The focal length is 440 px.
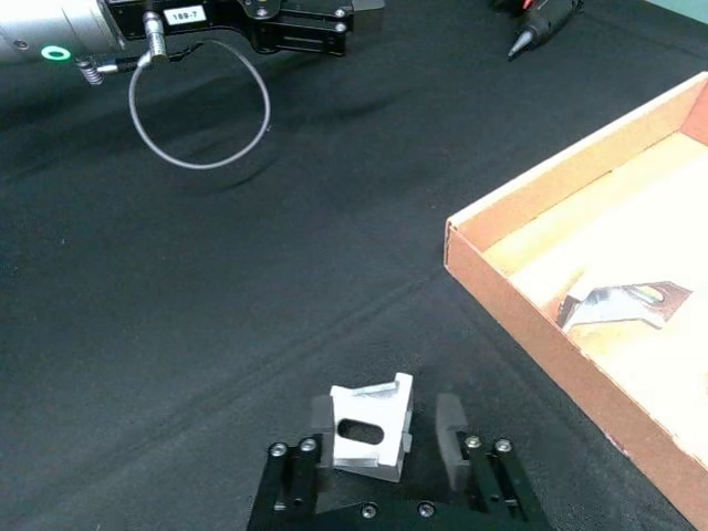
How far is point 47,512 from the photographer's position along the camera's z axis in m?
0.20

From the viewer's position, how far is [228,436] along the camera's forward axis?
207 millimetres

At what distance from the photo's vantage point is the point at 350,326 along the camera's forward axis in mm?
234

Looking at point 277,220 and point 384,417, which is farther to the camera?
point 277,220

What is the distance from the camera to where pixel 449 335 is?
0.737 ft

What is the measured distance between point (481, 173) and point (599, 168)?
7.0 centimetres

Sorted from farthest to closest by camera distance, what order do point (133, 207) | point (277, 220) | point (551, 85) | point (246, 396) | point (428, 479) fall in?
point (551, 85), point (133, 207), point (277, 220), point (246, 396), point (428, 479)

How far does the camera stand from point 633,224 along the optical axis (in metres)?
0.25

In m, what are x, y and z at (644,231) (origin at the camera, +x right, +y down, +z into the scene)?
(0.167, -0.020, 0.248)

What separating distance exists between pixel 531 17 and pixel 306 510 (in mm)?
402

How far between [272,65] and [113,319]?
0.26m

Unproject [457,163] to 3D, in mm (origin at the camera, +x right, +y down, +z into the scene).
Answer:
(71, -71, 299)

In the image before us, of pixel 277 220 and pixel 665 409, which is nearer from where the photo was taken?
pixel 665 409

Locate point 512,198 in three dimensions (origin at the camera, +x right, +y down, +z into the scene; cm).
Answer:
(8.5, -3.6, 23.1)

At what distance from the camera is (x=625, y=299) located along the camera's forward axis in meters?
0.22

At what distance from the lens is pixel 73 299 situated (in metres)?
0.26

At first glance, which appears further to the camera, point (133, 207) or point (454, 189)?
point (133, 207)

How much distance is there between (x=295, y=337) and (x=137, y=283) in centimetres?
11.0

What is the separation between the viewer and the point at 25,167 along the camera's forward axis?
344mm

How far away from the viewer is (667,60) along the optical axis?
34.0cm

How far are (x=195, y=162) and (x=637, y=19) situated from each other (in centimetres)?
39.4

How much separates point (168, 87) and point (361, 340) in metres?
0.31

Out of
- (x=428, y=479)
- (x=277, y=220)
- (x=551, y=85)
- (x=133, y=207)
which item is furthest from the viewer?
(x=551, y=85)
